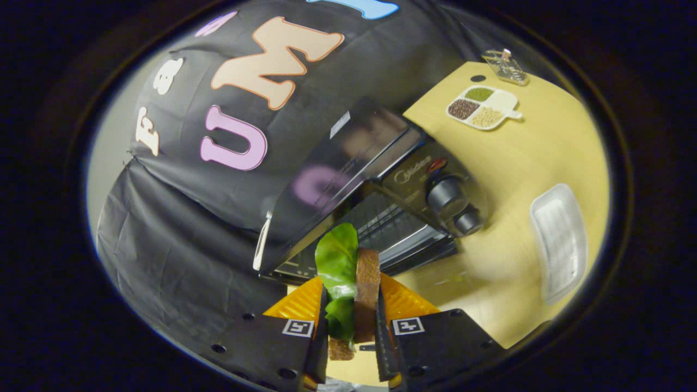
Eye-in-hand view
Prompt: I'd like to know which is nearer the camera: pixel (233, 173) or pixel (459, 91).
Response: Pixel (459, 91).

Prompt: What is the distance between the camera and pixel (429, 314)?
Response: 0.06 m.

Prompt: Estimate how far from the lens pixel (329, 108) is.
Response: 0.50 m.

Prompt: What distance separates pixel (268, 178) from the camera?
Response: 0.71 m.

Prompt: Measure pixel (268, 178) to pixel (459, 91), straight line.
Response: 0.80 m.

Prompt: Which is nearer in depth, pixel (304, 308) or pixel (422, 116)?
Response: Pixel (304, 308).

Prompt: How far apart are pixel (304, 308) and pixel (233, 173) in real space, point to point?
Response: 0.78 m.

